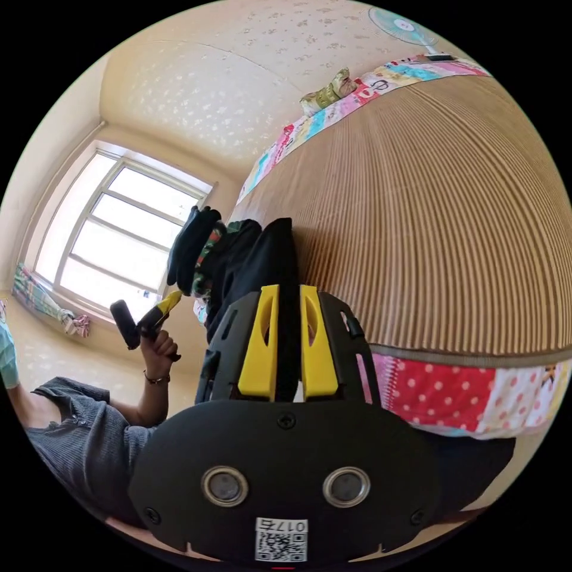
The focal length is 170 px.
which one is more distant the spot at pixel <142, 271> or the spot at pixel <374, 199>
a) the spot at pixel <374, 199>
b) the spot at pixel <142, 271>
b) the spot at pixel <142, 271>
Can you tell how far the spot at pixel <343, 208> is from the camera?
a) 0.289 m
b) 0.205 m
a) 0.289 m
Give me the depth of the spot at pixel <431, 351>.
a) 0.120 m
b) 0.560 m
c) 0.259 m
a) 0.120 m
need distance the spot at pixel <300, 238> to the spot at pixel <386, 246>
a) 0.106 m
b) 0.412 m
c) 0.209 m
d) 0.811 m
c) 0.209 m
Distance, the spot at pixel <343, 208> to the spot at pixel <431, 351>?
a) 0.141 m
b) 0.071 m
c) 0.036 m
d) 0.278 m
d) 0.278 m
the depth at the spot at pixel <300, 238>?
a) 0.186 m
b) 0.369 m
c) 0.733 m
b) 0.369 m
